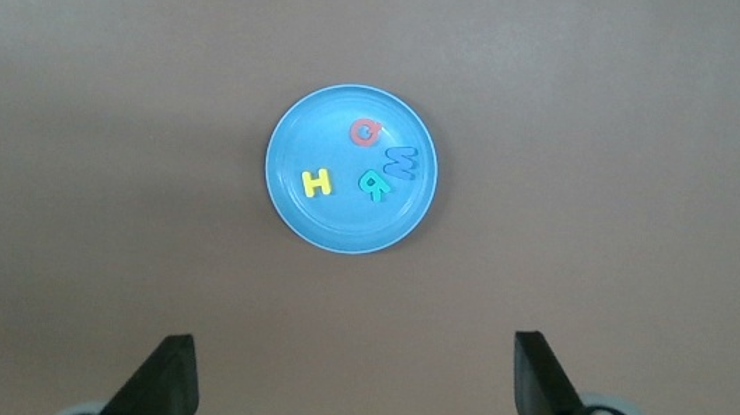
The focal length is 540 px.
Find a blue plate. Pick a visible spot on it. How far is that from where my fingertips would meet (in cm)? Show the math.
Where the fingertips would meet: pixel (356, 340), depth ≈ 16.4 cm
Blue plate: pixel (350, 162), depth ≈ 64.1 cm
Ahead = object depth − fingertip depth = 64.1 − 16.4 = 47.7 cm
Right of the fingertips ≈ -3.8 cm
Down from the fingertips ≈ -3.7 cm
Distance = √(ahead² + right² + down²) = √(47.7² + (-3.8)² + (-3.7)²) = 48.0 cm
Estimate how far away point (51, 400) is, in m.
0.693
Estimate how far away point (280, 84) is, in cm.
63.9
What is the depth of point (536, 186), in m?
0.643
